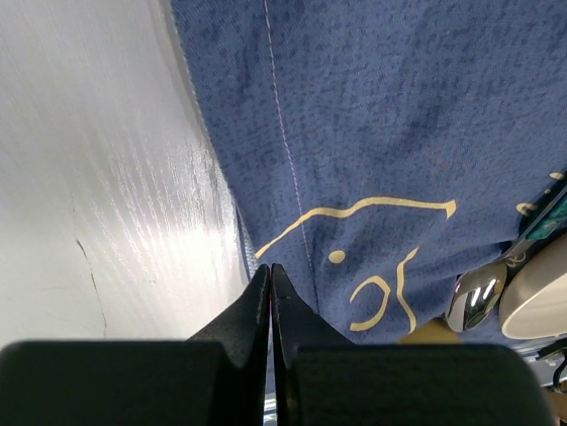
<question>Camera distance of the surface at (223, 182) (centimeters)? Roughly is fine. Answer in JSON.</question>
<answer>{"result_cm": 14}</answer>
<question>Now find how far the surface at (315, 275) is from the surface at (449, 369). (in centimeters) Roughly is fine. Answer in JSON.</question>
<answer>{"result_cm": 14}</answer>
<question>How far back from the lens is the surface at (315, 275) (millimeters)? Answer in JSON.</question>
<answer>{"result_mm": 176}</answer>
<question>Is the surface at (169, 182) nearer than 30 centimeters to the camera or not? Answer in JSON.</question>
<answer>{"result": true}</answer>
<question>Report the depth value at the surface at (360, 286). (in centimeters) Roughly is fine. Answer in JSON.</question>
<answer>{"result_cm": 18}</answer>
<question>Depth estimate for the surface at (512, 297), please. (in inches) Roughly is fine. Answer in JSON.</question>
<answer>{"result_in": 10}</answer>
